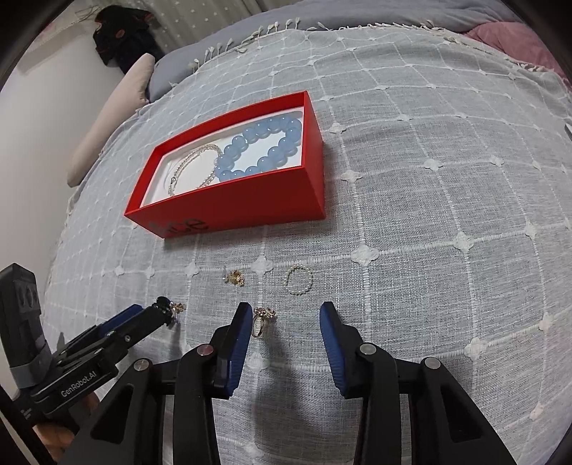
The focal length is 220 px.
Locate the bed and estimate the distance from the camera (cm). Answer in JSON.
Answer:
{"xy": [446, 179], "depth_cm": 13.1}

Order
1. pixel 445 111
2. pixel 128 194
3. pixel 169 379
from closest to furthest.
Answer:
1. pixel 169 379
2. pixel 445 111
3. pixel 128 194

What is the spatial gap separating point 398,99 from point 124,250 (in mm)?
393

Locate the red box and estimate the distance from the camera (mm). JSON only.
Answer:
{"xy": [228, 211], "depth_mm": 158}

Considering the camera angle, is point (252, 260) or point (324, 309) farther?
point (252, 260)

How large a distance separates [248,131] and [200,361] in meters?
0.170

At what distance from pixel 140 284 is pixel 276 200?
0.185 meters

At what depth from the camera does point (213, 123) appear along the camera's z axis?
175 millimetres

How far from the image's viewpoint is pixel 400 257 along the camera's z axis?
0.416 feet

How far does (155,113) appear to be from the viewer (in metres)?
0.474

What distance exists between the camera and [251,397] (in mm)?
126

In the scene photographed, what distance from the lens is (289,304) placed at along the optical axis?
5.64 inches

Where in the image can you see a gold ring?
[261, 320]

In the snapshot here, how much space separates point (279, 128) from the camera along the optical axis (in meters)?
0.153

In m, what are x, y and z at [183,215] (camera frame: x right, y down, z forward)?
(-0.084, -0.030, 0.164)

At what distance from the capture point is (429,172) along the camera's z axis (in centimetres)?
13.9

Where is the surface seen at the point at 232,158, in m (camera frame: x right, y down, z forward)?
(-0.043, -0.074, 0.160)

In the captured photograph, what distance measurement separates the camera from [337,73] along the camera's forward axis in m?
0.234

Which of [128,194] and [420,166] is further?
[128,194]

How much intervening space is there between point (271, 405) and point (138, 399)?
0.097 m
